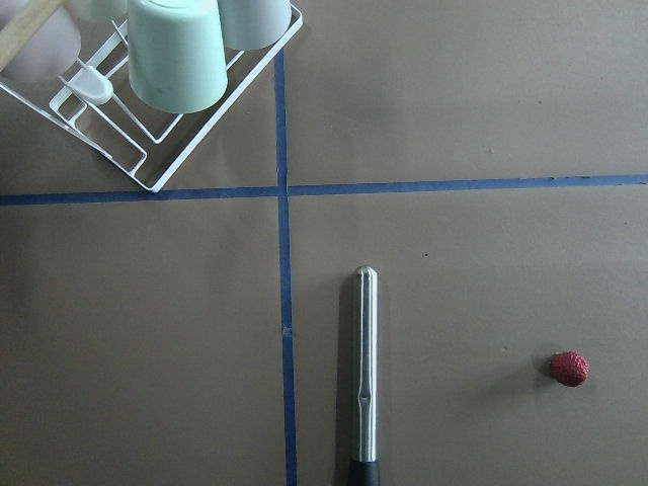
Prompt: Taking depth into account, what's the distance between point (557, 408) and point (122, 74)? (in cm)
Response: I'd say 52.5 cm.

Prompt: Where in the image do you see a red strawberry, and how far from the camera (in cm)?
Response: (569, 368), 42.0 cm

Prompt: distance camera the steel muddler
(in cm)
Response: 42.3 cm or so.

